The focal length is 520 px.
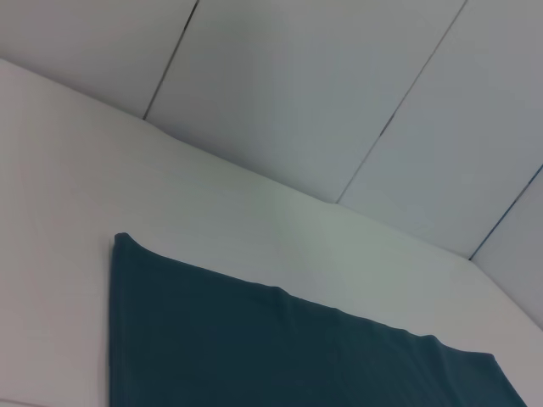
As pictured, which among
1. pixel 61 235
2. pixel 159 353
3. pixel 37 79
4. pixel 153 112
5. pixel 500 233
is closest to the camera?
pixel 159 353

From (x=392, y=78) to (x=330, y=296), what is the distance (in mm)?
456

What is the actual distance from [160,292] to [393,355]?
27.9 centimetres

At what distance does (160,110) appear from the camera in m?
0.839

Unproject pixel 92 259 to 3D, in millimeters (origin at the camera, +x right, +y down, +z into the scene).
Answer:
(-151, 45, 453)

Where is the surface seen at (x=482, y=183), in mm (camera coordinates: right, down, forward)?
(446, -49, 1077)

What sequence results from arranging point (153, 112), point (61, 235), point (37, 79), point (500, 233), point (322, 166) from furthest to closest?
1. point (500, 233)
2. point (322, 166)
3. point (153, 112)
4. point (37, 79)
5. point (61, 235)

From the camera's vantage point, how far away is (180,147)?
0.825m

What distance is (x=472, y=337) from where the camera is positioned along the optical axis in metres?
0.768

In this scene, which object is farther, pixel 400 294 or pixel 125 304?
pixel 400 294

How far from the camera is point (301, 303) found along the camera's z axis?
22.35 inches

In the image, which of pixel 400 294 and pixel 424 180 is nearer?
pixel 400 294

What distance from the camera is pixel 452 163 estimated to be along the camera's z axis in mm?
1031

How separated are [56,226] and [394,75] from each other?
2.143 ft

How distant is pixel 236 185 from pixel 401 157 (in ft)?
1.198

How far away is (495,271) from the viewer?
112.0 cm

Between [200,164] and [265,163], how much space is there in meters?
0.159

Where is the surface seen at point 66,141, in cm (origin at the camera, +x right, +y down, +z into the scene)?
(-24.1, -8.0, 62.9)

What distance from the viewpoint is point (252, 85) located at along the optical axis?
855 mm

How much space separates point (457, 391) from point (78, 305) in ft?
1.397

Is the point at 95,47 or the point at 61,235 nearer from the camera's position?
the point at 61,235

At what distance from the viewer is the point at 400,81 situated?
3.008 ft

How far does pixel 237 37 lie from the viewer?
813 millimetres
